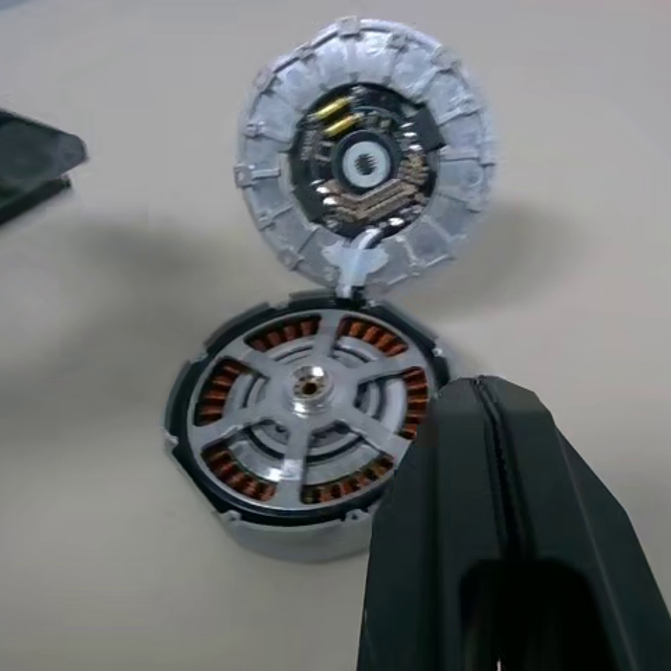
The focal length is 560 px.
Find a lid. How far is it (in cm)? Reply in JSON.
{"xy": [365, 168], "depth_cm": 20.2}
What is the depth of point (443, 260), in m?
0.204
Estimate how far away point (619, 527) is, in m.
0.065
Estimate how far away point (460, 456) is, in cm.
7.1
